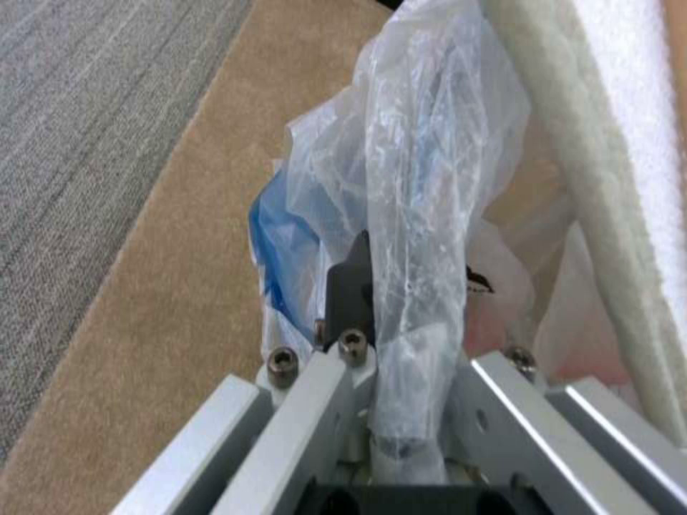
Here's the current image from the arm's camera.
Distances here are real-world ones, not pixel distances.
### What's the spatial distance between the spot at <269, 123> and the spot at <520, 402>? Reply in plain English.
That's roughly 61.6 centimetres.

### What's the spatial distance between the spot at <249, 320> and the spot at <217, 200>? Reply in plain English.
That's roughly 15.7 centimetres.

### What's the spatial distance between the spot at <142, 457> and the spot at <467, 380>? Reply in plain English.
That's roughly 40.0 centimetres.

### What distance is the spot at <62, 352> from the camera at? Reply in plain English.
It's 39.2 centimetres away.

### Compute the depth of the spot at <217, 200> in camera coordinates. Reply in plain English.
Around 53.2 centimetres.

